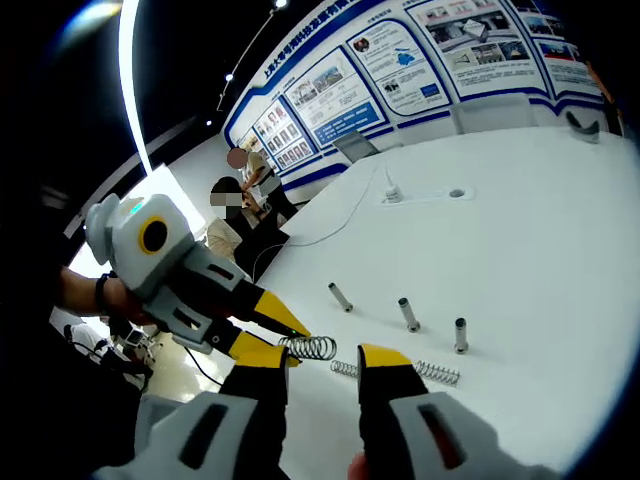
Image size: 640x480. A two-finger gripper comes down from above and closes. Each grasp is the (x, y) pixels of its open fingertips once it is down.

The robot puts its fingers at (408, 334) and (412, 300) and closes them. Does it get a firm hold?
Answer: Yes

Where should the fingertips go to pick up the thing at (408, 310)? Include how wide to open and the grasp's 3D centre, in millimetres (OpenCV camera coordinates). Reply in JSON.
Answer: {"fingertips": [[401, 329], [415, 304]], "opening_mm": 36, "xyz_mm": [100, 81, 225]}

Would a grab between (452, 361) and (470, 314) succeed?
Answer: Yes

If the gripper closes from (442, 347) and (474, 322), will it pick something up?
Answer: Yes

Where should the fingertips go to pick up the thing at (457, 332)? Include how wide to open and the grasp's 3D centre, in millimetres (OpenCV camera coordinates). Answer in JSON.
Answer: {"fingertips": [[446, 339], [475, 335]], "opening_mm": 32, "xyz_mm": [138, 91, 165]}

